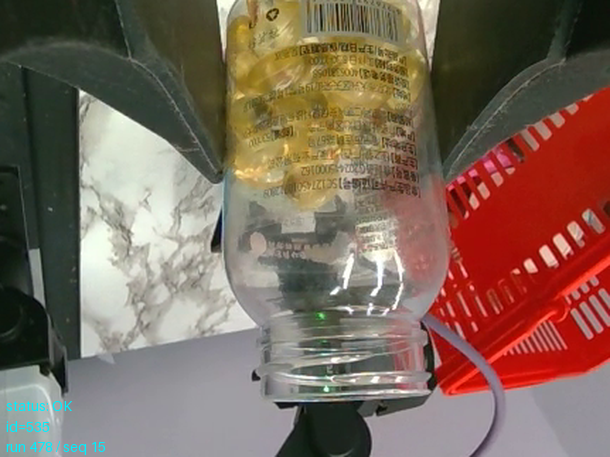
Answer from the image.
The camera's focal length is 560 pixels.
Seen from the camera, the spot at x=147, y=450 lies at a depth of 710 millimeters.
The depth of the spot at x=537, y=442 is 897 millimeters.
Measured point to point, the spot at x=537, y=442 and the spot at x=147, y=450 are 617 millimeters apart.
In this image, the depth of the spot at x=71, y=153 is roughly 464 millimeters.
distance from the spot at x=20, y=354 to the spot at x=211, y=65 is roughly 374 millimeters
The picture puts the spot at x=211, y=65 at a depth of 120 millimeters.
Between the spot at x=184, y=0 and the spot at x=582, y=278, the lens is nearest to the spot at x=184, y=0.
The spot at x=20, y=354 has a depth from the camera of 412 millimeters.
